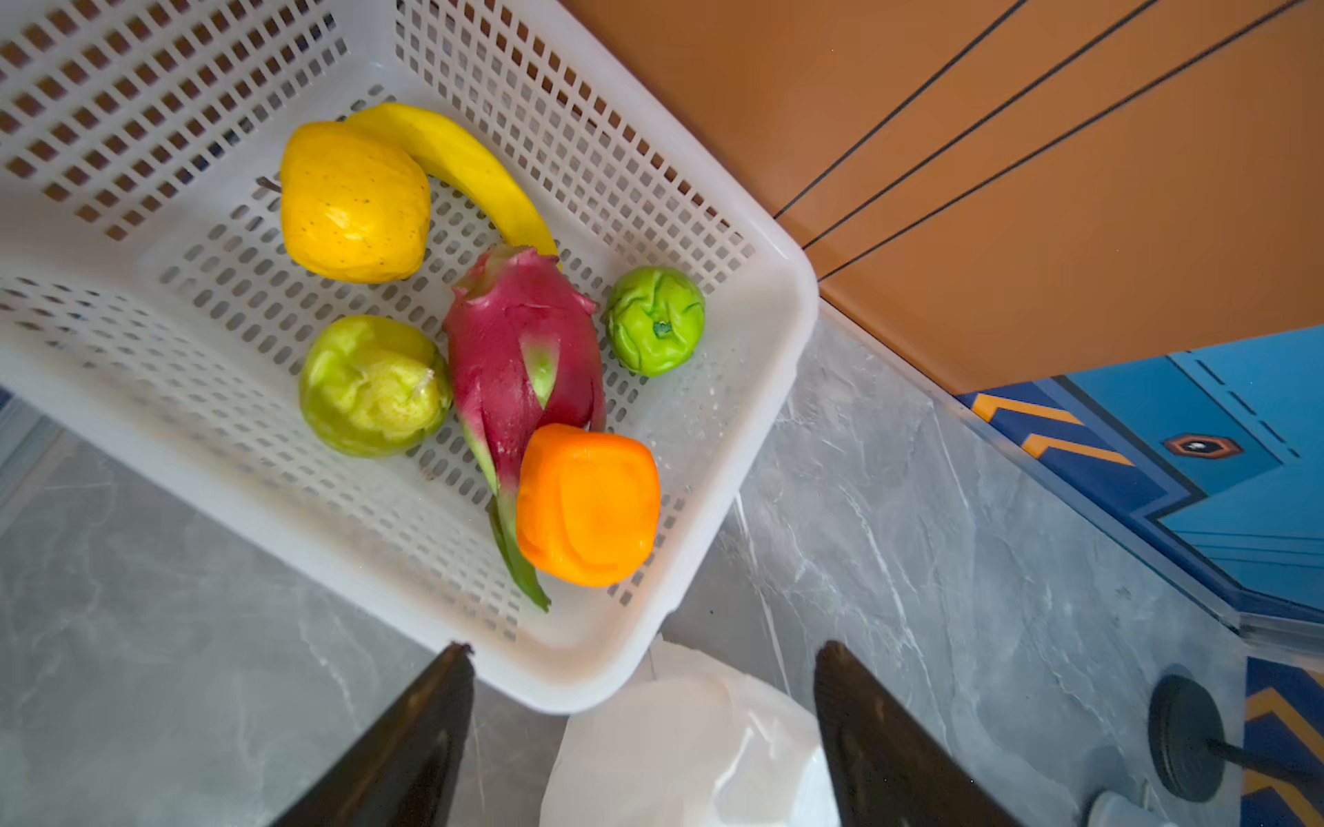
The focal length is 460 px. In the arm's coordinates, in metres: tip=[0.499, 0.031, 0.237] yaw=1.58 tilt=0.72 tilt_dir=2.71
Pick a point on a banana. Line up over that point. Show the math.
Banana: at (466, 164)
Going straight down, the gripper lands at: (543, 576)
Gap right in the image ≈ -0.044 m
Gap up in the image ≈ 0.219 m
Image right, in the arm's axes = (cos(yaw), sin(yaw)) = (cos(1.58), sin(1.58)) = (-0.009, 1.000)
Image up, in the arm's axes = (-sin(yaw), cos(yaw)) = (-1.000, -0.009)
Move = gap right * image right + gap up * image up = -0.044 * (-0.009, 1.000) + 0.219 * (-1.000, -0.009) = (-0.219, -0.046) m
Goal = tip + move = (0.499, 0.031) + (-0.219, -0.046) = (0.280, -0.015) m
Distance to move = sqrt((-0.219)^2 + (-0.046)^2) = 0.224 m
Already lined up (within 0.02 m)? 0.224 >= 0.02, so no
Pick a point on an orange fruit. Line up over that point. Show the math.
Orange fruit: at (587, 505)
Going straight down, the gripper lands at: (543, 576)
Gap right in the image ≈ 0.016 m
Gap up in the image ≈ 0.029 m
Image right, in the arm's axes = (cos(yaw), sin(yaw)) = (cos(1.58), sin(1.58)) = (-0.009, 1.000)
Image up, in the arm's axes = (-sin(yaw), cos(yaw)) = (-1.000, -0.009)
Move = gap right * image right + gap up * image up = 0.016 * (-0.009, 1.000) + 0.029 * (-1.000, -0.009) = (-0.029, 0.016) m
Goal = tip + move = (0.499, 0.031) + (-0.029, 0.016) = (0.470, 0.047) m
Distance to move = sqrt((-0.029)^2 + 0.016^2) = 0.033 m
Already lined up (within 0.02 m)? 0.033 >= 0.02, so no
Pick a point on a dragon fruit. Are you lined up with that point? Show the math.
Dragon fruit: at (523, 350)
Going straight down, the gripper lands at: (543, 576)
Gap right in the image ≈ -0.012 m
Gap up in the image ≈ 0.097 m
Image right, in the arm's axes = (cos(yaw), sin(yaw)) = (cos(1.58), sin(1.58)) = (-0.009, 1.000)
Image up, in the arm's axes = (-sin(yaw), cos(yaw)) = (-1.000, -0.009)
Move = gap right * image right + gap up * image up = -0.012 * (-0.009, 1.000) + 0.097 * (-1.000, -0.009) = (-0.097, -0.013) m
Goal = tip + move = (0.499, 0.031) + (-0.097, -0.013) = (0.402, 0.018) m
Distance to move = sqrt((-0.097)^2 + (-0.013)^2) = 0.098 m
Lined up (within 0.02 m)? 0.098 >= 0.02, so no
